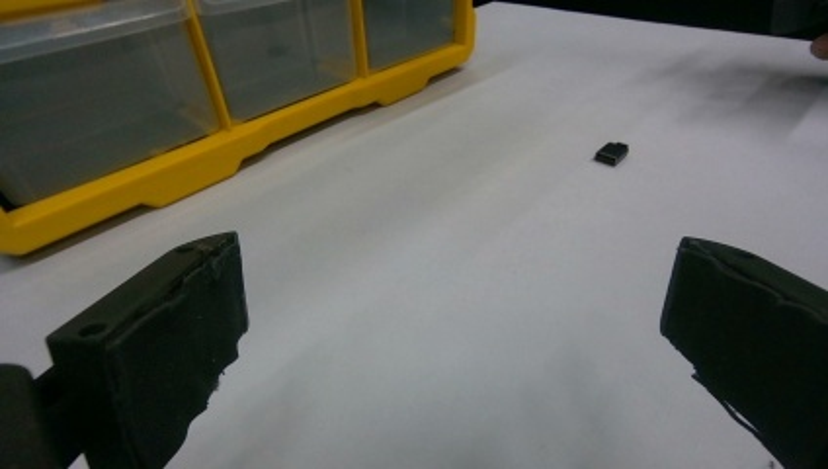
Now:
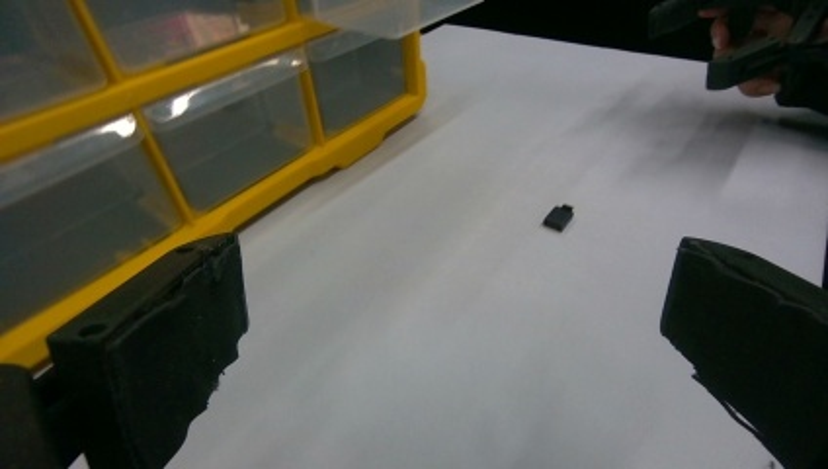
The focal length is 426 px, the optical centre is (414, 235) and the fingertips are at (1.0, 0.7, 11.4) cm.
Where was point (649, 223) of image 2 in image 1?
[707, 162]
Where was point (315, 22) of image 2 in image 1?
out of view
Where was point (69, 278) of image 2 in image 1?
[101, 161]
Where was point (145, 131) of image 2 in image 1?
[192, 12]
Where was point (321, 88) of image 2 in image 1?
[369, 21]
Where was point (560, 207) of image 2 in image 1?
[613, 144]
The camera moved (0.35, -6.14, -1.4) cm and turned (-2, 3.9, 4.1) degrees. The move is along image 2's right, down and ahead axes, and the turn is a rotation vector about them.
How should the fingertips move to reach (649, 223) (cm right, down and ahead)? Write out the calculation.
Same point in image 1: (707, 162)
Lens distortion: small
With the camera's turn undone = (707, 162) rotated by (2, -3.9, -4.1) degrees = (662, 131)
Parallax in y = 131 − 223 = -92 px
Pixels from centre = 131 − 235 = -104 px
Depth = (focal length × move down − pixels from centre × move ahead) / parallax = (426 × (-6.14) − (-104) × (-1.4)) / (-92) = (-2615.64 − 145.6) / (-92) = -2761.24 / (-92) = 30.0 cm
Right of the camera ≈ 16.7 cm
Down from the camera ≈ -0.8 cm
Offset = (right, down, depth) − fingertips = (16.7, -0.8, 30.0) − (1.0, 0.7, 11.4) = (15.7, -1.5, 18.6) cm
Between the fingers? no
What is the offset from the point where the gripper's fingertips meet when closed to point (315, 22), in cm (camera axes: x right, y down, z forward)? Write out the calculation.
Same point in image 1: out of view, so can't triangulate
Estimated depth ≈ 30.0 cm
Right of the camera = (x − centre x) × depth / focal length = (315 − 414) × 30.0 / 426 = -7.0 cm
Down from the camera = (y − centre y) × depth / focal length = (22 − 235) × 30.0 / 426 = -15.0 cm
Offset = (right, down, depth) − fingertips = (-7.0, -15.0, 30.0) − (1.0, 0.7, 11.4) = (-8.0, -15.7, 18.6) cm
Between the fingers? no
